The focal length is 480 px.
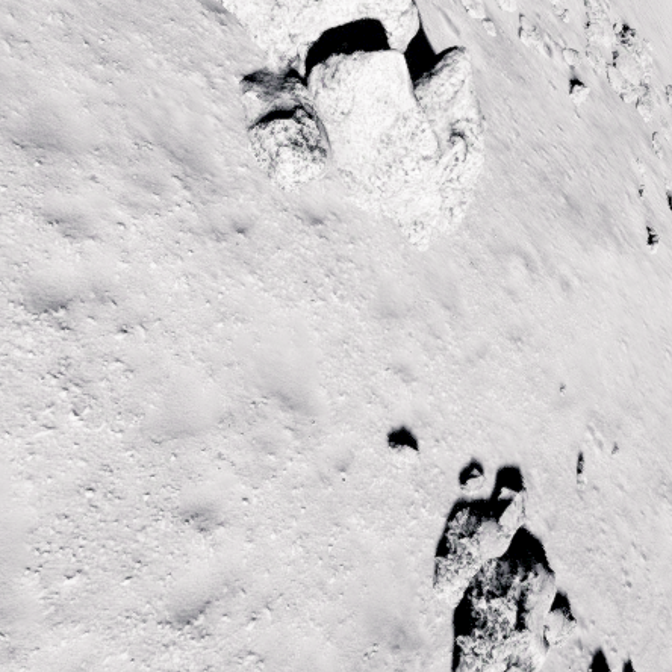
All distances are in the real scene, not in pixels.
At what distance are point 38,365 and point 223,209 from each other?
334 centimetres

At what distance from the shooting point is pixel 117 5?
754 cm

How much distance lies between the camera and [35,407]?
19.6ft

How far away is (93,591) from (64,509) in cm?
97

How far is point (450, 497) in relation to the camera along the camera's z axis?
366 inches

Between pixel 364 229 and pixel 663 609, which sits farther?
pixel 663 609

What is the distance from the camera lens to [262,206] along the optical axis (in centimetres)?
814

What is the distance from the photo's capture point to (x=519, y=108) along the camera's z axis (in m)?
13.3

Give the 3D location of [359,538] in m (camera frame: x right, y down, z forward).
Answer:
(0.42, 3.22, 8.02)

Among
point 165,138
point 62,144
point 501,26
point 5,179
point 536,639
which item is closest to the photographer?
point 5,179

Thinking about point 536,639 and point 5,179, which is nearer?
point 5,179

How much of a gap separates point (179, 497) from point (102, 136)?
5.06 m

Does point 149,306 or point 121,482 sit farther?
point 149,306

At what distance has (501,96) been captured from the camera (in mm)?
12956

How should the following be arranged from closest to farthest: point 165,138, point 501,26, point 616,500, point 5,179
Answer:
point 5,179 < point 165,138 < point 616,500 < point 501,26

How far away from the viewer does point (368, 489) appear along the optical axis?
8.31m

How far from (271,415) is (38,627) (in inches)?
135

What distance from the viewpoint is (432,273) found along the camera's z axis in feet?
33.1

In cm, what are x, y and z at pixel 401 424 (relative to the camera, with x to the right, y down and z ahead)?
(125, 160, 895)

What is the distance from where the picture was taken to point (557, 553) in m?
10.7

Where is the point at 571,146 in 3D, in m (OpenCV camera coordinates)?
(7.57, -6.10, 14.46)

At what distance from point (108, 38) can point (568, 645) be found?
1410 cm

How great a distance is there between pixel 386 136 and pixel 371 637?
814cm
